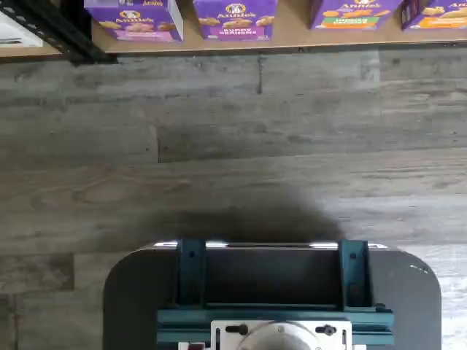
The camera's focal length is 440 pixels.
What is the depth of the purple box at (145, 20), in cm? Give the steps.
Actual size ≈ 15.7 cm
Edge pixels: (97, 20), (182, 20)
Apparent size = 182 − 97 = 85 px
Depth = focal length × actual size / apparent size = 440 × 15.7 / 85 = 81.3 cm
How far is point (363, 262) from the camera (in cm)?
62.5
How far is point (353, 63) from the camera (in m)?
0.985
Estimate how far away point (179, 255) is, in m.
0.633
